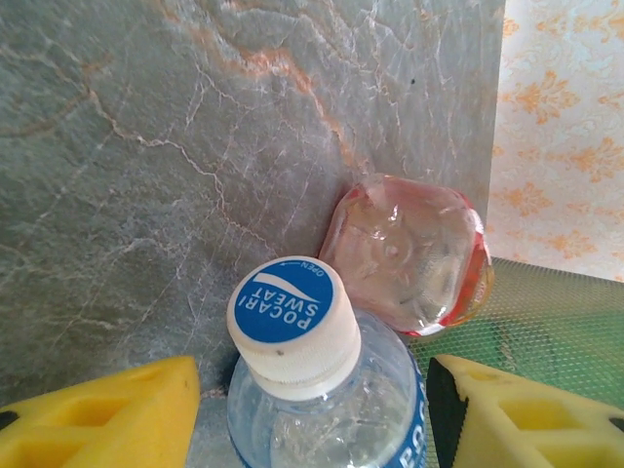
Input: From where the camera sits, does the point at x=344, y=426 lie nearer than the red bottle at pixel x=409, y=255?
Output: Yes
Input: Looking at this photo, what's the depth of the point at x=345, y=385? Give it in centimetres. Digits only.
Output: 10
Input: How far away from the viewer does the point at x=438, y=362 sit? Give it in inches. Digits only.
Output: 3
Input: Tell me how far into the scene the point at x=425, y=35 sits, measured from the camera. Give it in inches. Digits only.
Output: 8
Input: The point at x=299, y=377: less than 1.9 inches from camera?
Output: No
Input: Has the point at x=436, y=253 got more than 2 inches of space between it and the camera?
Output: Yes
